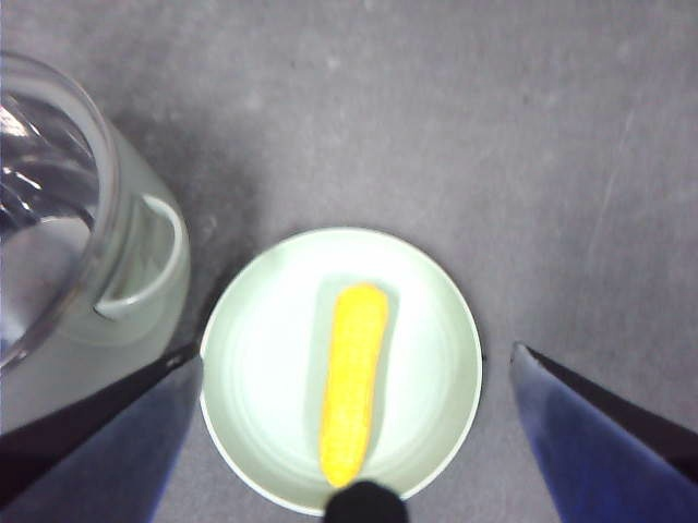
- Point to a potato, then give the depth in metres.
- no potato in this image
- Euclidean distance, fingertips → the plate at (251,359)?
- 0.258 m
